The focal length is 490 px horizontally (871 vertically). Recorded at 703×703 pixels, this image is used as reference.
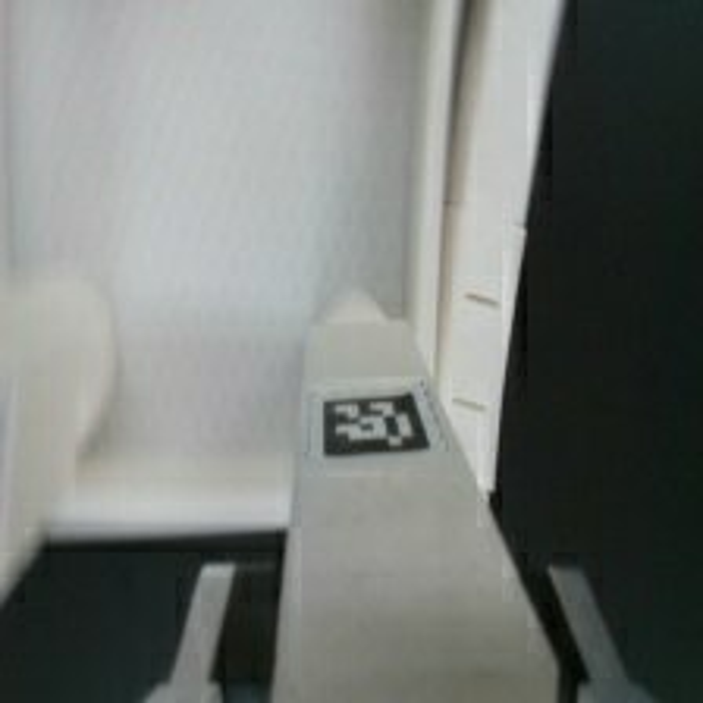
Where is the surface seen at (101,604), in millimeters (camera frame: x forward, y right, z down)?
(196, -100, 57)

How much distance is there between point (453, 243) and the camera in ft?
0.528

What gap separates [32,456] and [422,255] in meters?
0.146

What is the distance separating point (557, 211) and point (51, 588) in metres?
0.212

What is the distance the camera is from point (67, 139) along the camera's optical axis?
0.573 feet

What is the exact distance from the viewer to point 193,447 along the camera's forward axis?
0.189m

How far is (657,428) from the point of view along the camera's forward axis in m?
0.203

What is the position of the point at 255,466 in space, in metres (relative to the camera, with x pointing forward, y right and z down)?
(0.191, -0.039, 0.026)

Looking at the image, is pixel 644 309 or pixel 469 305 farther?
pixel 644 309

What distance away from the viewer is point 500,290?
0.163 m

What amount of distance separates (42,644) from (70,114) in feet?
0.382

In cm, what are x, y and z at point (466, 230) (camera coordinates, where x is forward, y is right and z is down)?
(16.1, 3.6, -2.1)

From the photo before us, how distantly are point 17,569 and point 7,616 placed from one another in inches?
0.48

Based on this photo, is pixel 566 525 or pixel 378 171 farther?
pixel 566 525

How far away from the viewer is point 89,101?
0.174 metres

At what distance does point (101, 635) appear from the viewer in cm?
19.7

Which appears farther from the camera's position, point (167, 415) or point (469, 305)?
point (167, 415)

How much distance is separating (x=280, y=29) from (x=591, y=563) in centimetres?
17.2

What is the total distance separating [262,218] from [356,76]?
0.045 metres

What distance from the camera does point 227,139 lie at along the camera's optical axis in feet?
0.586

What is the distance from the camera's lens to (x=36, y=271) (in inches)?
7.00
